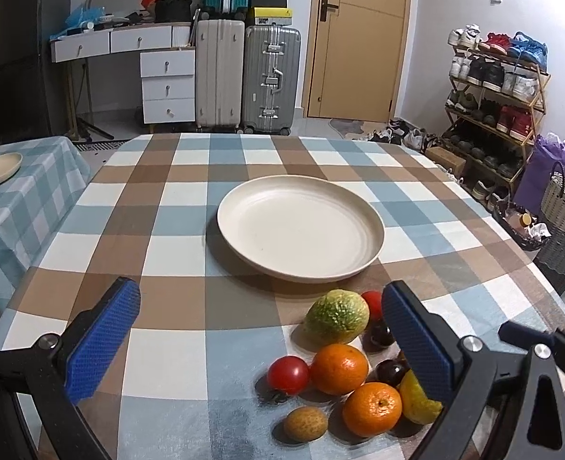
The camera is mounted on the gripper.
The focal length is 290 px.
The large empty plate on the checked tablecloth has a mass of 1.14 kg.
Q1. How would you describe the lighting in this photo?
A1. Bright and fairly even

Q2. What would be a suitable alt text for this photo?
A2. A gripper reaches over a checked tablecloth with an empty plate and a cluster of colorful fruit.

Q3. Determine the distance from the shoe rack at pixel (499, 89) to the cream plate at pixel (301, 227). I need it in centimeters.
A3. around 162.0 cm

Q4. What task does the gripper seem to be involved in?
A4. It seems to be picking up items from a group on the table, perhaps to put them on the empty plate.

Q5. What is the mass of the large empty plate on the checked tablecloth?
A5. The large empty plate has a mass of 1.14 kg.

